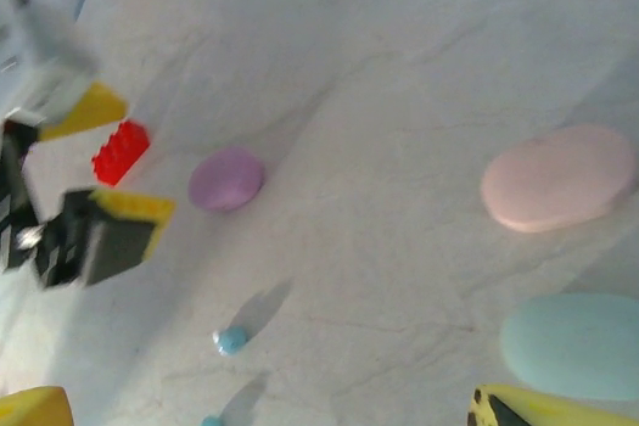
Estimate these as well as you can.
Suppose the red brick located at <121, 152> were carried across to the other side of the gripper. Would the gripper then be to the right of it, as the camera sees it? no
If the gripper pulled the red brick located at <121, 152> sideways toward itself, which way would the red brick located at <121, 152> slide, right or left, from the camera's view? right
